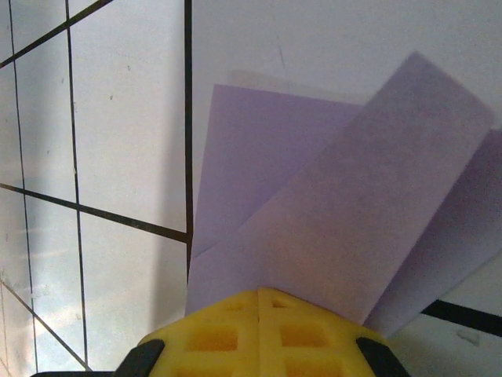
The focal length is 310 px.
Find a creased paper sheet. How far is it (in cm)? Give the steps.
Pixel: (330, 239)
Edge pixels: (299, 166), (393, 276)
Span in the image = √((393 − 299)² + (276 − 166)²) = 145 px
True span ≈ 3.4 cm
Distance from the camera = focal length × true span ÷ span in the image = 310 × 3.4 ÷ 145 = 7.3 cm
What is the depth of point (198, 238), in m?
0.112
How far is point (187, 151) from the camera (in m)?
0.112
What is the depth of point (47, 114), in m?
0.195
